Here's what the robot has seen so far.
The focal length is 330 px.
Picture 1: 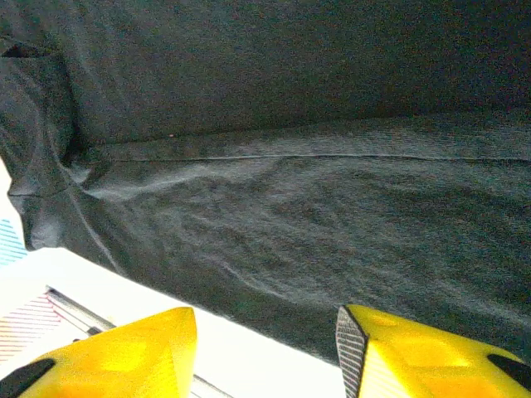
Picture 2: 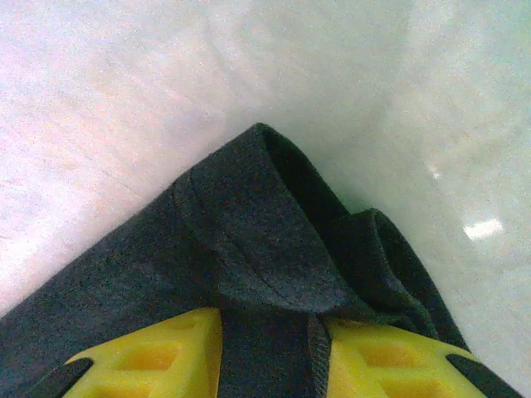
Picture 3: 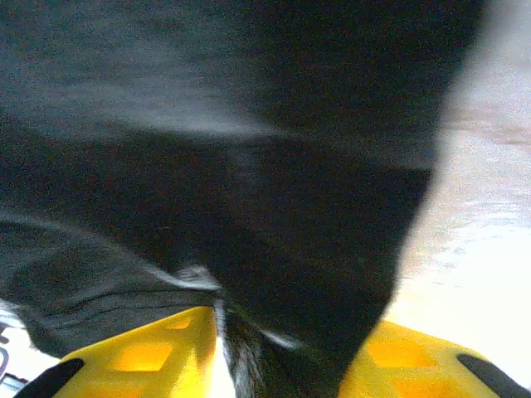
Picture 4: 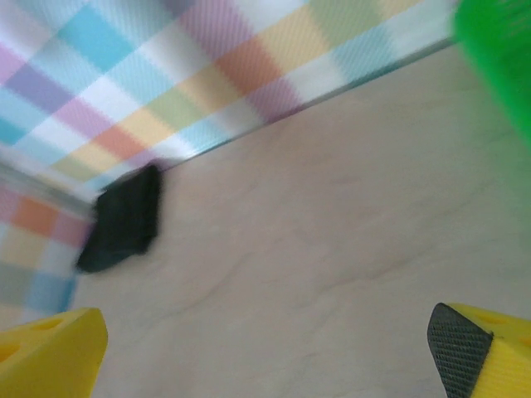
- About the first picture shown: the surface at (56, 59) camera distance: 234 mm
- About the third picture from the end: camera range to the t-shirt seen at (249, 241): 67 mm
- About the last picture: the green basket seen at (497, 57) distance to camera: 387 mm
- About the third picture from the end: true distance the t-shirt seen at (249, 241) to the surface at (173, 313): 35 mm
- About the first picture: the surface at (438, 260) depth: 124 mm
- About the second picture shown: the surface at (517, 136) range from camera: 63 mm
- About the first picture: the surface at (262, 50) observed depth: 132 mm
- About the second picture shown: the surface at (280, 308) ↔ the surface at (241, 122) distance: 47 mm
